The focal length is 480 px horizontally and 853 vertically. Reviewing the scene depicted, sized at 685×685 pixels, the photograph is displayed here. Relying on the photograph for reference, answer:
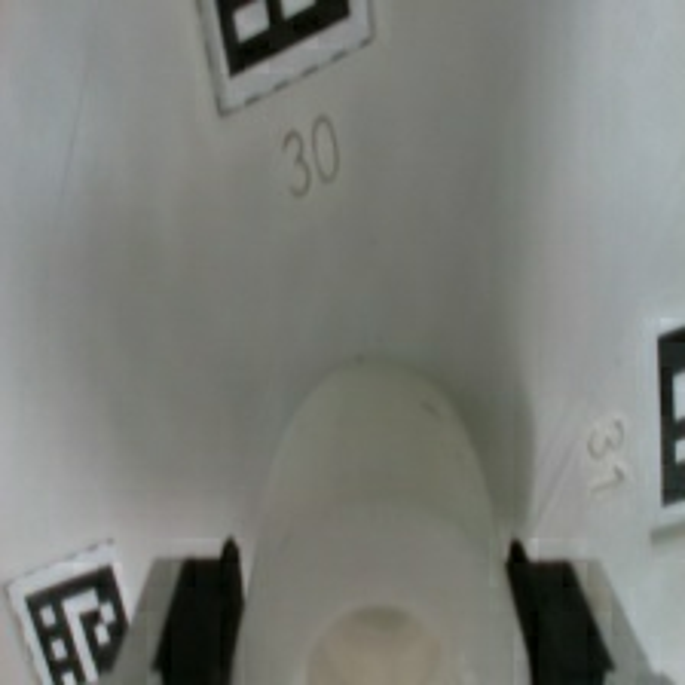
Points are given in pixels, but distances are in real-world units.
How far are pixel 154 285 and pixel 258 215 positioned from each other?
24 mm

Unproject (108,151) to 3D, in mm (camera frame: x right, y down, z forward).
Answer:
(-47, -21, 95)

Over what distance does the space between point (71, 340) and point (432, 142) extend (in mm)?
80

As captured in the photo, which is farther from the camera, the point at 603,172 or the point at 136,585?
the point at 136,585

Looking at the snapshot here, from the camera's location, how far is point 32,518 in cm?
11.4

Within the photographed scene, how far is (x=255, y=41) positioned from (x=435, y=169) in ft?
0.120

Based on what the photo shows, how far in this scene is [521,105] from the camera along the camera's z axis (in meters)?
0.091

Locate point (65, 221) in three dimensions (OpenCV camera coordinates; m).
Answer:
(-0.058, -0.013, 0.099)

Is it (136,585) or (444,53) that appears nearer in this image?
(444,53)

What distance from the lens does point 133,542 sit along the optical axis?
4.49 inches

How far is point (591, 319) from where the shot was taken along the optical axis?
0.100m

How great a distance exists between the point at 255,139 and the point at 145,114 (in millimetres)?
21

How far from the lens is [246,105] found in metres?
0.092

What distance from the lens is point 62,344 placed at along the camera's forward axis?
0.105m

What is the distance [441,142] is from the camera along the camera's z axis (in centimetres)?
9.3

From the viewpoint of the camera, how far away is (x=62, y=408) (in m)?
0.108

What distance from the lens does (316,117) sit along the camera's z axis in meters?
0.092

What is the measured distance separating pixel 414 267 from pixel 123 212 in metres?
0.059

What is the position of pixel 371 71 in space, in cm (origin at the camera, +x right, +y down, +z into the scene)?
(0.5, -2.8, 9.0)

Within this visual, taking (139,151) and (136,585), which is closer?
(139,151)

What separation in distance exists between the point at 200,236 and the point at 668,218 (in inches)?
3.62
